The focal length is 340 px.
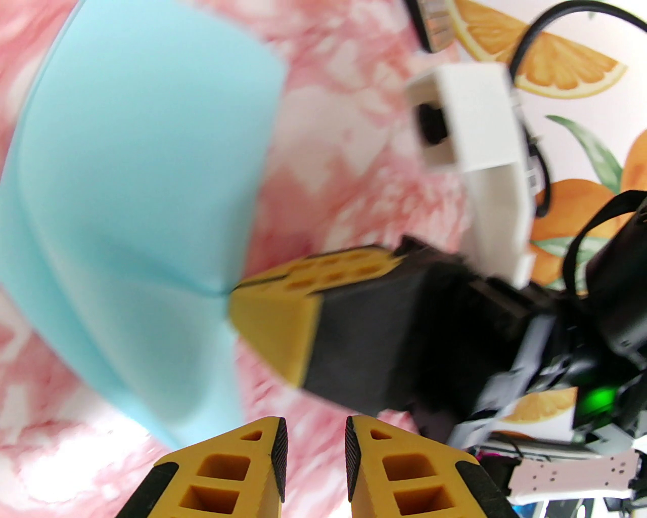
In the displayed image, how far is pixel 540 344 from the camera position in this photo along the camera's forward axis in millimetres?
90

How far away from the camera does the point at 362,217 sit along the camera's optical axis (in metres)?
0.21

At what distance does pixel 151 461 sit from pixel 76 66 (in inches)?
5.67

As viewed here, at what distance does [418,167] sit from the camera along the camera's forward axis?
0.28m

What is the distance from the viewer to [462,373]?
4.00 inches

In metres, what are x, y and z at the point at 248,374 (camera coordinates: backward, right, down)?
(-0.143, -0.028, 0.050)

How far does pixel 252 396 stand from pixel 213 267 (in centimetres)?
6.3

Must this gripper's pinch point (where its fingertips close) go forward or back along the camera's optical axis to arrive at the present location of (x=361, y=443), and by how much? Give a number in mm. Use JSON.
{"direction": "back", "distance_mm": 19}

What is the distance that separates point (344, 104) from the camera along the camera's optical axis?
18.8cm

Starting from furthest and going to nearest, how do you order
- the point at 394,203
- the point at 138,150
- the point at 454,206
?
the point at 454,206 > the point at 394,203 > the point at 138,150

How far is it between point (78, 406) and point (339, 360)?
0.09m

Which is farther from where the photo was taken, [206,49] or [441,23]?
[441,23]

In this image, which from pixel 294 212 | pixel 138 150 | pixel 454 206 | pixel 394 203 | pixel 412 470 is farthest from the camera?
pixel 454 206

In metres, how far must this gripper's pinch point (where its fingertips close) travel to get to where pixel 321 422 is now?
0.11

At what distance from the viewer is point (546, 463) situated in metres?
0.30

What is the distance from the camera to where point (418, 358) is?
116 millimetres

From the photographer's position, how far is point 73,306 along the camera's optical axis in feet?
0.28

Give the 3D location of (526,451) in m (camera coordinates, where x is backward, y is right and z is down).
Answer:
(-0.591, 0.515, 0.460)

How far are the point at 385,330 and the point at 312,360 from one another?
2.6cm

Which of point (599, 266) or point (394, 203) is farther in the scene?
point (394, 203)

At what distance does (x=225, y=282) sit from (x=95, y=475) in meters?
0.10

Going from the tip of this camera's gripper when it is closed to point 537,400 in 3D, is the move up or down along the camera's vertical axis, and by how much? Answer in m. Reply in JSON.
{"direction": "down", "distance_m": 0.270}

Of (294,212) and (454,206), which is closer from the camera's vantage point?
(294,212)

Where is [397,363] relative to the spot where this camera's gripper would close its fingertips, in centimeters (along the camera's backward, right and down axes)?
(-2.1, 3.4, -1.0)

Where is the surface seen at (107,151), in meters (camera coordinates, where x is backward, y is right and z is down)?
(-0.089, -0.065, -0.035)

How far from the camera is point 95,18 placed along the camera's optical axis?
73mm

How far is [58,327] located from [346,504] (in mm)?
255
